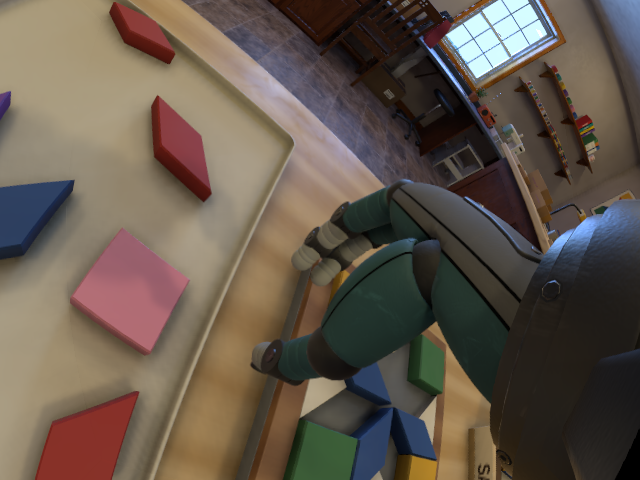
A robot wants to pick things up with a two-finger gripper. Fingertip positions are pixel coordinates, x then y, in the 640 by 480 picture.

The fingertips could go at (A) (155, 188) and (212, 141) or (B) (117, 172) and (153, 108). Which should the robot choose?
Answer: A

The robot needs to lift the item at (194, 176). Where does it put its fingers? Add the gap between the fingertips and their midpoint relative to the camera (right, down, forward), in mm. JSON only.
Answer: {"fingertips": [[135, 133], [210, 165]], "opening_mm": 65, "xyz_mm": [-110, -68, 219]}

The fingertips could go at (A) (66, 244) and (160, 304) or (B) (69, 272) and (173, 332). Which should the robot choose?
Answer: B

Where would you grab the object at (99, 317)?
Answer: [[78, 254], [179, 329]]

